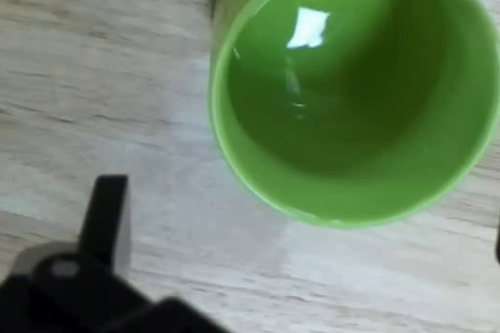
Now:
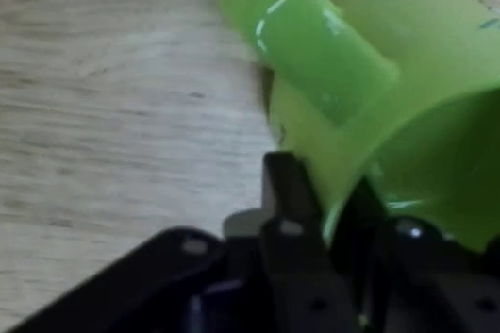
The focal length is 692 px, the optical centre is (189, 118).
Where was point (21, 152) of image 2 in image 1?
out of view
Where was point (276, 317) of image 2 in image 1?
on the gripper
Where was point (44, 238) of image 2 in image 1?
[81, 47]
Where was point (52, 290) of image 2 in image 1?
[82, 97]
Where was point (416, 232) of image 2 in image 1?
on the gripper
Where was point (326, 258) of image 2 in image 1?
on the gripper
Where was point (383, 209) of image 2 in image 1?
on the gripper
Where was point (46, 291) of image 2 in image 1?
[77, 98]
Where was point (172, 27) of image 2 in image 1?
out of view
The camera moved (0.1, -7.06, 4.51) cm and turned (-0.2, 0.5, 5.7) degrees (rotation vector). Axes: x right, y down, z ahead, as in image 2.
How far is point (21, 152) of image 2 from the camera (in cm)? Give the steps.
Match in image 1: out of view, so can't triangulate
Estimated depth ≈ 24.0 cm
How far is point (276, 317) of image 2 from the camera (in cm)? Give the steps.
Match in image 1: it moves with the camera, so can't triangulate
Estimated depth ≈ 9.6 cm
